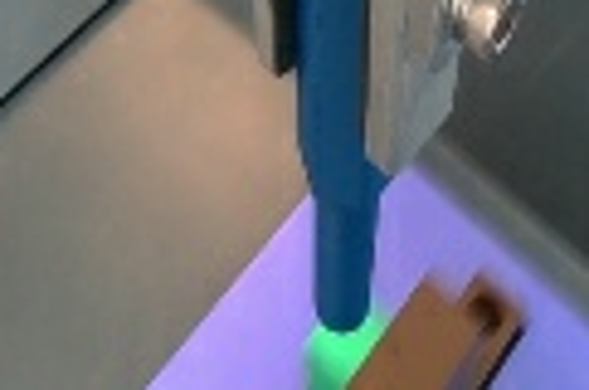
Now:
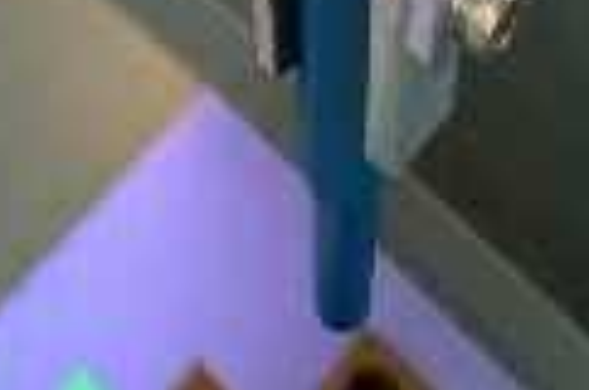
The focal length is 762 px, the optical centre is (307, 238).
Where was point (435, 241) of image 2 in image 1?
[505, 220]
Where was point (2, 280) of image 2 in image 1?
[219, 250]
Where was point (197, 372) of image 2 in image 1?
[424, 280]
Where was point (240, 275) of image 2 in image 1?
[397, 241]
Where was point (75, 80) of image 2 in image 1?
[250, 113]
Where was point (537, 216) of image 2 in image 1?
[574, 203]
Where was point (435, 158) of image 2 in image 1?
[504, 165]
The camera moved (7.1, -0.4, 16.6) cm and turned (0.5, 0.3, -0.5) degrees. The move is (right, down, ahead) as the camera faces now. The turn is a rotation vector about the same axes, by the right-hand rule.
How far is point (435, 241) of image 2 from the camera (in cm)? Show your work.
Match in image 1: (505, 220)
Lens distortion: small
Corrected for the turn = (505, 220) rotated by (-0.5, -0.3, 0.5) degrees = (501, 228)
Parallax in x = 501 − 435 = 66 px
Pixels from centre = 501 − 307 = 194 px
Depth = (focal length × move right − pixels from centre × move ahead) / parallax = (762 × 7.1 − 194 × 16.6) / 66 = (5410.2 − 3220.4) / 66 = 2189.8 / 66 = 33.2 cm
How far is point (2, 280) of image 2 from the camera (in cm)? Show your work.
Match in image 1: (219, 250)
Lens distortion: small, but non-square pixels can throw off triangulation
Depth ≈ 32.4 cm
